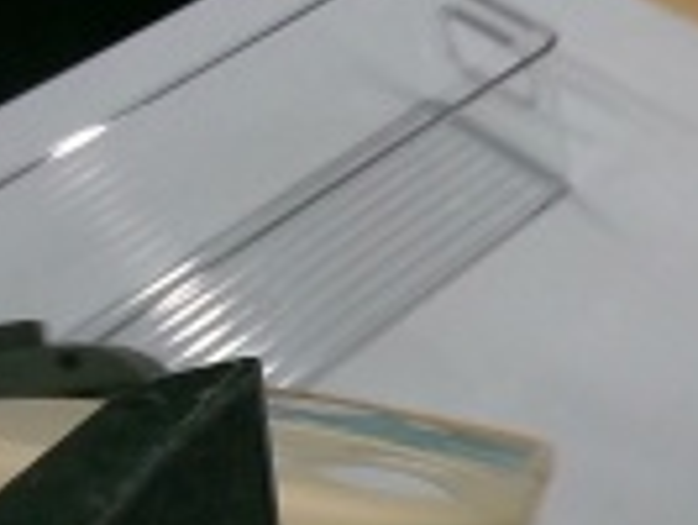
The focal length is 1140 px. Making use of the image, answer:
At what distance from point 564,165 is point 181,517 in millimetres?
407

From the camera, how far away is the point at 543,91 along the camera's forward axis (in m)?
0.456

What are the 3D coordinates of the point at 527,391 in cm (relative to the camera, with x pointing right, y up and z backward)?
(6.3, -4.5, -40.1)

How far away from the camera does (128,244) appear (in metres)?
0.510

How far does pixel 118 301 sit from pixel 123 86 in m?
0.146

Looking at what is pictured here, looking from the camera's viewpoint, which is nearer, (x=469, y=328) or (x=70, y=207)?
(x=469, y=328)

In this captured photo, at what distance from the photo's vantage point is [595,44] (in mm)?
531

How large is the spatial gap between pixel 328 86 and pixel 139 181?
0.094 m

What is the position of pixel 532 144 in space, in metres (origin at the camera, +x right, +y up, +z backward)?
(0.077, 0.050, -0.478)

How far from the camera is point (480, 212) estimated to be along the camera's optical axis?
46.7 cm

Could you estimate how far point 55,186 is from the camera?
1.795ft

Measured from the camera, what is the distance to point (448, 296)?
1.452 feet

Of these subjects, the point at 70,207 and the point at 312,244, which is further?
the point at 70,207

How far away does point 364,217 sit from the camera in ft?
1.581

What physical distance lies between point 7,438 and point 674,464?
0.767ft

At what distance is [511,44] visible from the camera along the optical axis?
1.429 feet

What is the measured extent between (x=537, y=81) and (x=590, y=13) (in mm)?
113

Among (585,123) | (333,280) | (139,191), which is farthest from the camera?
(139,191)

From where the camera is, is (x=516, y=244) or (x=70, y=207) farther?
(x=70, y=207)

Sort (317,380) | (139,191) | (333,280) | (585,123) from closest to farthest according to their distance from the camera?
(317,380) < (333,280) < (585,123) < (139,191)

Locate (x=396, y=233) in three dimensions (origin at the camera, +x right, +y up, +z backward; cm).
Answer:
(2.0, 1.1, -47.1)

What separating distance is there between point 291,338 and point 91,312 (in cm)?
8.6

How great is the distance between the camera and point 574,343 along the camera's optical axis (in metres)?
0.411
